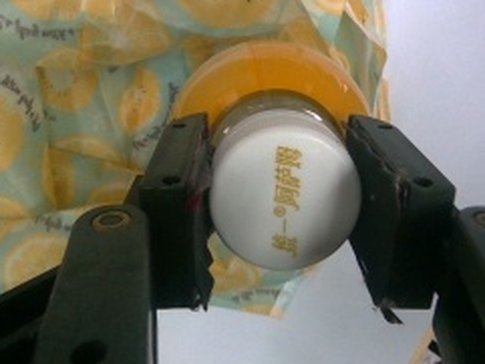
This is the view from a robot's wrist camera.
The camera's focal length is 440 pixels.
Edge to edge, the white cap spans 1.2 inches.
